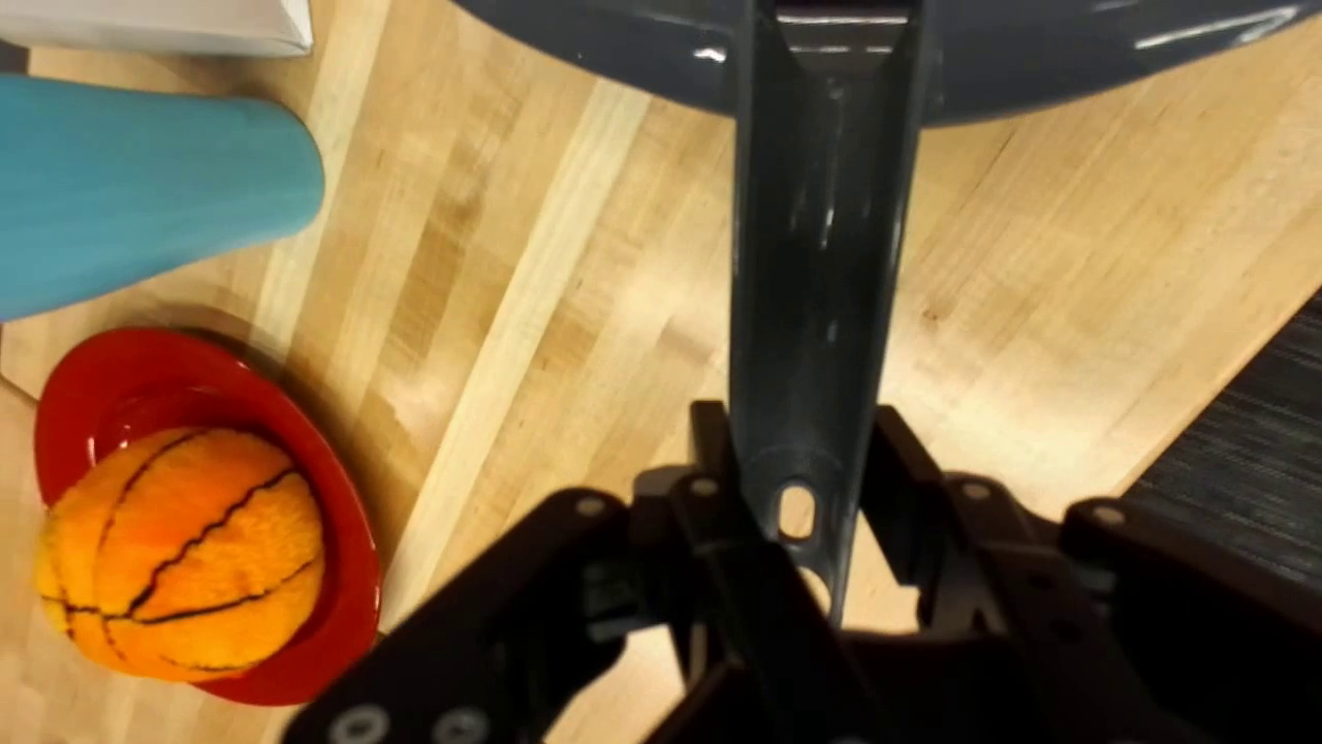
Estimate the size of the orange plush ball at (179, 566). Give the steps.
Physical size ≈ 13.2 cm
Opposite edges: (161, 680), (203, 428)
Size in the image = √((203 - 161)² + (680 - 428)²) = 255 px
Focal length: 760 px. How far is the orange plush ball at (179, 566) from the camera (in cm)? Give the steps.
Depth = focal length · physical size / size in the image = 760 · 13.2 / 255 = 39.3 cm
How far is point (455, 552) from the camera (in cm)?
44.1
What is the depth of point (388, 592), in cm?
46.8
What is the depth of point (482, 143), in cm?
36.2
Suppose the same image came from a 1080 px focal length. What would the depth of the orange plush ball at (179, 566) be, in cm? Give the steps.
Depth = focal length · physical size / size in the image = 1080 · 13.2 / 255 = 55.9 cm
